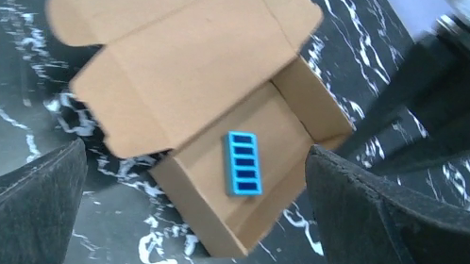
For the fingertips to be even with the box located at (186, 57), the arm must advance 0.140 m.
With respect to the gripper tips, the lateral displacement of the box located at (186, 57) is 0.009 m left.
